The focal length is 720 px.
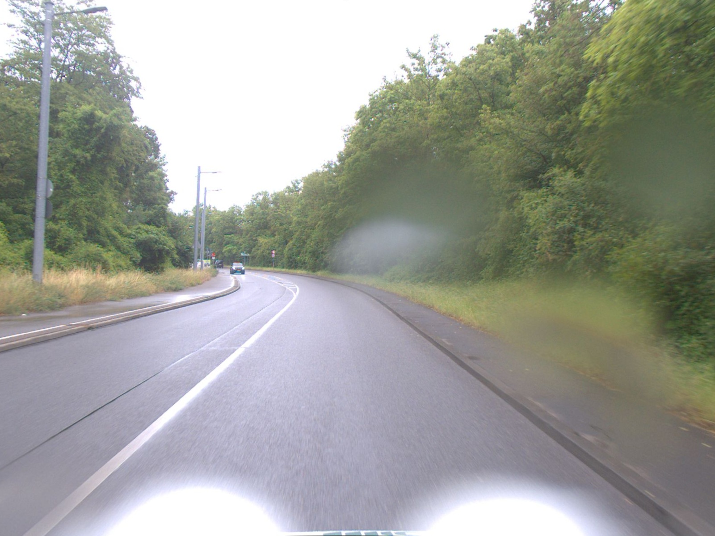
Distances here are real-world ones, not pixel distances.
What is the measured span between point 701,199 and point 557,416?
24.2ft

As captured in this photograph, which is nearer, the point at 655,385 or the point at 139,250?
the point at 655,385

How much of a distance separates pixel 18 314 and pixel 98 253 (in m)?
18.8

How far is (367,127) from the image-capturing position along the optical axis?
60.4m

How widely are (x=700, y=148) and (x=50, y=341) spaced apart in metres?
13.1

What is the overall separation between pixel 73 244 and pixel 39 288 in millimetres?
18152

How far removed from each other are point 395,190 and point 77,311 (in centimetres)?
3989

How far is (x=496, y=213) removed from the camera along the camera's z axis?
105ft

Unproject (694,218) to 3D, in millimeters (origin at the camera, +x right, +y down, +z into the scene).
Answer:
(6471, -908, 13976)

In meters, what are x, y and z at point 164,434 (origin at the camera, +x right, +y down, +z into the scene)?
(-1.75, 1.44, 6.52)

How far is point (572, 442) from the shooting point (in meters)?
6.27

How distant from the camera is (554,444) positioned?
6.34 meters

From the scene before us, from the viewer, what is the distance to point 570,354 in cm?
1073

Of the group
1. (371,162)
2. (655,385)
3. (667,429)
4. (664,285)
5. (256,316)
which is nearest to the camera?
(667,429)

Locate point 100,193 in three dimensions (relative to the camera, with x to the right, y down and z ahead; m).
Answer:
(-14.16, -3.94, 39.48)

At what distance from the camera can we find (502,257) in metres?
31.5

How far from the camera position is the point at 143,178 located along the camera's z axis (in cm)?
6962

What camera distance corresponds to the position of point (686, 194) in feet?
47.8

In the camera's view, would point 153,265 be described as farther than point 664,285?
Yes

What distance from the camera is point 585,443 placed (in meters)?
6.18

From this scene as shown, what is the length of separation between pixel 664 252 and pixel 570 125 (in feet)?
37.1

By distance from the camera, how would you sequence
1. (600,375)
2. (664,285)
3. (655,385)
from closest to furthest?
(655,385)
(600,375)
(664,285)

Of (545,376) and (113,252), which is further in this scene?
(113,252)
